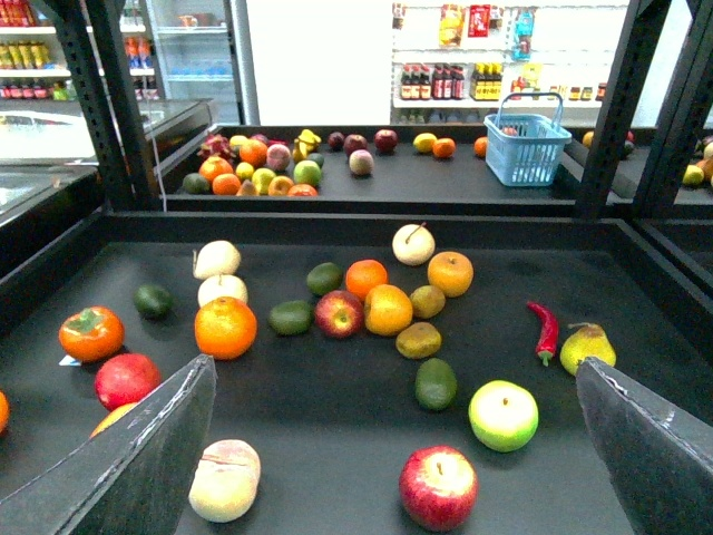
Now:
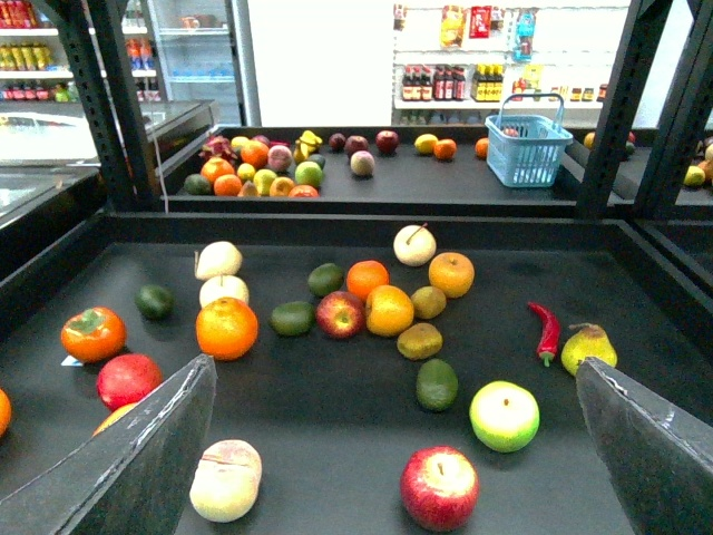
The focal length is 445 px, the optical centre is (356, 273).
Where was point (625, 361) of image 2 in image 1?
[624, 361]
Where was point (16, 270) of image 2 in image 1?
[13, 269]
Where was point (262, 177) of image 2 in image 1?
[261, 176]
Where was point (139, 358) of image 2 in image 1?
[138, 358]
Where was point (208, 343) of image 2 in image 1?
[207, 343]
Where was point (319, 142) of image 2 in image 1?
[317, 140]
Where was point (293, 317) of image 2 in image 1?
[292, 316]
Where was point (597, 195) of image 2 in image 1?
[596, 194]
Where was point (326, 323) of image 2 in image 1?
[325, 323]
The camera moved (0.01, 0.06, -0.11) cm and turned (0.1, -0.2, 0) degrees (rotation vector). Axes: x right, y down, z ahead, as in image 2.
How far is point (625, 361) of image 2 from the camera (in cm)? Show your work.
Match in image 1: (624, 361)
Lens distortion: small
Corrected for the turn = (624, 361) rotated by (-0.1, 0.2, 0) degrees = (626, 362)
Shift in x = 626 − 625 = 1 px, too small to triangulate
Depth by eye ≈ 70.6 cm
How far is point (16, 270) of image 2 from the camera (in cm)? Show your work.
Match in image 1: (13, 269)
Lens distortion: small
Corrected for the turn = (13, 269) rotated by (-0.1, 0.2, 0) degrees = (15, 270)
Shift in x = 15 − 16 = -1 px, too small to triangulate
Depth by eye ≈ 83.8 cm
